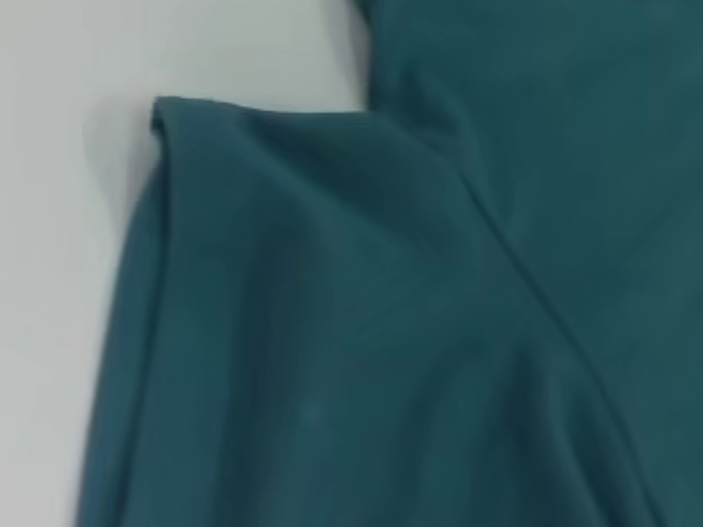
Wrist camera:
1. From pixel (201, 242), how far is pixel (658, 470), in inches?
Just about 5.0 in.
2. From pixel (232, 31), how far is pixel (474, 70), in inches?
Just about 2.9 in.
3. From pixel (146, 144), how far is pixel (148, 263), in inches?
Just about 1.4 in.
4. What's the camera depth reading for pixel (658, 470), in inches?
The depth is 12.3 in.
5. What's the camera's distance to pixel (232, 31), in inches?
Its depth is about 13.1 in.
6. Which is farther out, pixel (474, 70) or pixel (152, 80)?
That's pixel (474, 70).
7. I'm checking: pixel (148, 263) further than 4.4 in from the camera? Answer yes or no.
yes
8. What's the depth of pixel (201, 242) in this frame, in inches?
Estimated at 11.1 in.
